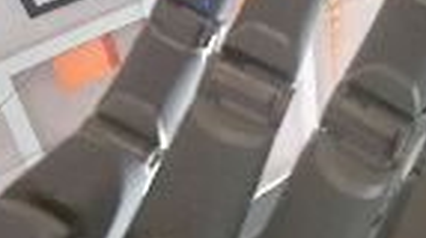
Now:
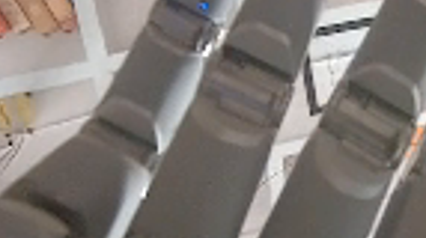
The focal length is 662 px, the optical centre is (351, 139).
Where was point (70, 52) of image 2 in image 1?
out of view
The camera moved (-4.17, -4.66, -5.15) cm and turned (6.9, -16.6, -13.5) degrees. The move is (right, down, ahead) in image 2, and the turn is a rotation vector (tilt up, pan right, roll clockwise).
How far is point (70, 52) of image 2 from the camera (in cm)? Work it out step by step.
In image 1: out of view, so can't triangulate
Depth by eye ~ 63.3 cm
